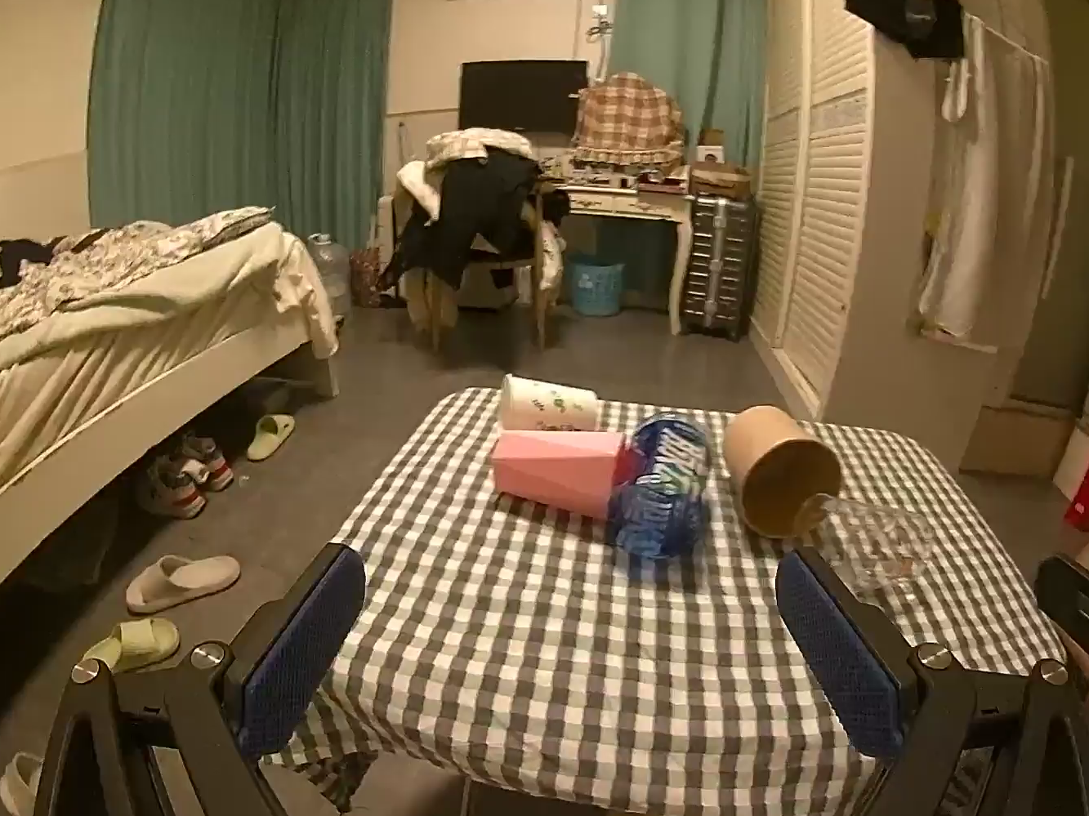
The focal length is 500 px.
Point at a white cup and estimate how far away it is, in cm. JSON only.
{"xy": [530, 405], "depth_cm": 43.3}
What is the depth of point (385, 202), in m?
2.457
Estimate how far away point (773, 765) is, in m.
0.199
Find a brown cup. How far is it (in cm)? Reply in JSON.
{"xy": [780, 468], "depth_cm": 39.2}
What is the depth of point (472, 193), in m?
1.573
